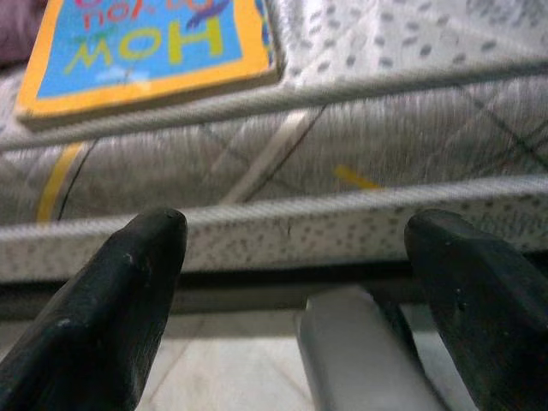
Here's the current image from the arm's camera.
Q: Estimate how far from the lens the spot at pixel (497, 60) is. Measure in centimeters. Return JSON.
A: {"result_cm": 16.8}
Q: Camera distance of the spot at pixel (388, 82) in centimeters? Return JSON.
A: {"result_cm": 17.5}
Q: whats closer to the camera the spot at pixel (109, 220) or the spot at pixel (76, 142)
Return JSON.
A: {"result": "spot at pixel (76, 142)"}
Q: The spot at pixel (104, 45) and the spot at pixel (127, 241): which of them is farther from the lens? Return JSON.
A: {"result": "spot at pixel (104, 45)"}
